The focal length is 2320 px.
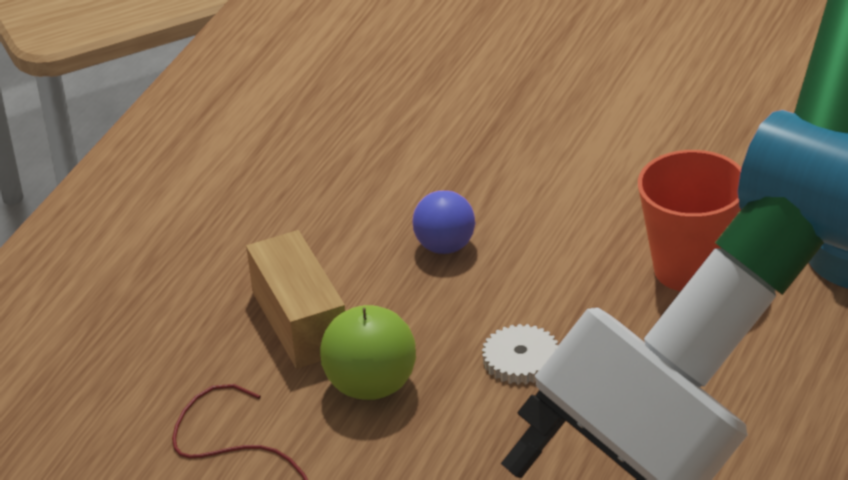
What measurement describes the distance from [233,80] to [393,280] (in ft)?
1.055

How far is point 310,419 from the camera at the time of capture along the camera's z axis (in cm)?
169.6

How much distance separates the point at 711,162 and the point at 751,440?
0.241 metres

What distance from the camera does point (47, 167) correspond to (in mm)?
3119

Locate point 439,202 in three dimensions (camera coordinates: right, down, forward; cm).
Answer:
(1.2, -2.9, 180.9)

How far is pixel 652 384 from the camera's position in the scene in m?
1.432

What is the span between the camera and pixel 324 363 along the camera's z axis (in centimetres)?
168.7

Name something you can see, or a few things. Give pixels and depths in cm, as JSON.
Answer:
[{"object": "cup", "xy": [689, 194], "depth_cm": 180.0}]

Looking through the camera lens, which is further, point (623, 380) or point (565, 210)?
point (565, 210)

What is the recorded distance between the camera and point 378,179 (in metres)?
1.919

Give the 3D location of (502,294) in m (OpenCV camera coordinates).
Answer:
(0.061, 0.042, 1.794)

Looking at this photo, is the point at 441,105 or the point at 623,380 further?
the point at 441,105

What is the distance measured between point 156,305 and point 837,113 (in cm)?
60.9

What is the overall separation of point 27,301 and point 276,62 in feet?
1.198

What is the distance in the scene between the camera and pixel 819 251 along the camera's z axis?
1.771 meters

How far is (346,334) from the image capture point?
1.674m

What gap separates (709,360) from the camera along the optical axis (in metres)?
1.437

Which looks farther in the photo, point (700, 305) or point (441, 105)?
point (441, 105)
